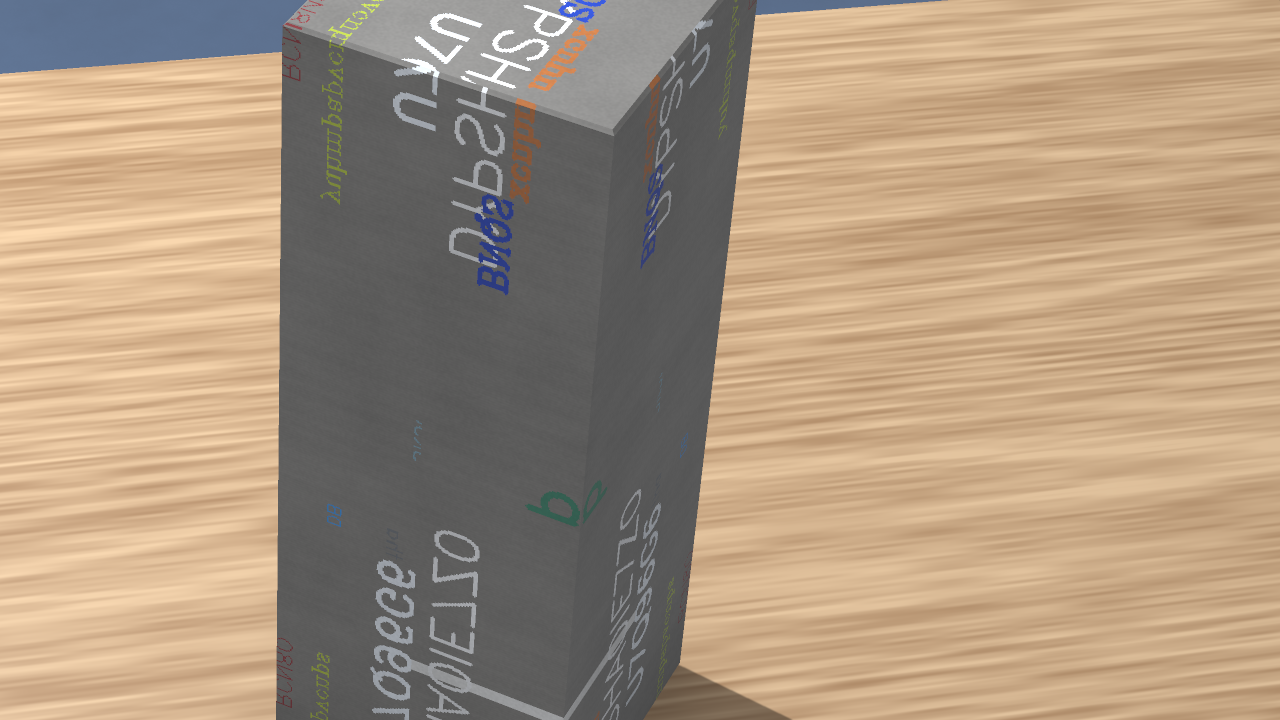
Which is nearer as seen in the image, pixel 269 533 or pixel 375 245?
pixel 375 245

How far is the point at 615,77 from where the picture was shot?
0.66 meters

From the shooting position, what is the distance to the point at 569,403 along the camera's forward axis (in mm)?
691

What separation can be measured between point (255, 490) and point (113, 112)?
0.538ft

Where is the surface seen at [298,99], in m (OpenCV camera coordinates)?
(-0.067, -0.051, 0.674)

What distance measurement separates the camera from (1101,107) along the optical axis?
3.343 ft

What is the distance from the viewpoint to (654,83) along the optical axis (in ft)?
2.16

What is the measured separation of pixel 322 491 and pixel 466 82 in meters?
0.12

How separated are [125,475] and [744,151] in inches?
8.68

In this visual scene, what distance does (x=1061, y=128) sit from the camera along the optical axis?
1.01 meters

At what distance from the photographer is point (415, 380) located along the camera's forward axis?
0.71 m

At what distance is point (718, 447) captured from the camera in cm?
89.1

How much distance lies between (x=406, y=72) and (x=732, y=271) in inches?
11.76

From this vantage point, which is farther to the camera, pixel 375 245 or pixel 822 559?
pixel 822 559

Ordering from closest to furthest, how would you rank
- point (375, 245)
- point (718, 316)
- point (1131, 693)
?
point (375, 245) → point (718, 316) → point (1131, 693)

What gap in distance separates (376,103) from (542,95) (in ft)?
0.12

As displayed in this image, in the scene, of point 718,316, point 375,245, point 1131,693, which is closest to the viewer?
point 375,245

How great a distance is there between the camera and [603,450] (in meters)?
0.71

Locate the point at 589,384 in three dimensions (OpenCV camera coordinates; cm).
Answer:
(-1.0, 0.5, 68.5)

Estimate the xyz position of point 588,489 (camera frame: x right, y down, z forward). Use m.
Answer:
(-0.011, 0.027, 0.707)

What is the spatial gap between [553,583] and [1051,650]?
0.558ft

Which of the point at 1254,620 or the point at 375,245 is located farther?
the point at 1254,620

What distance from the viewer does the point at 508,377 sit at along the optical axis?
694 millimetres
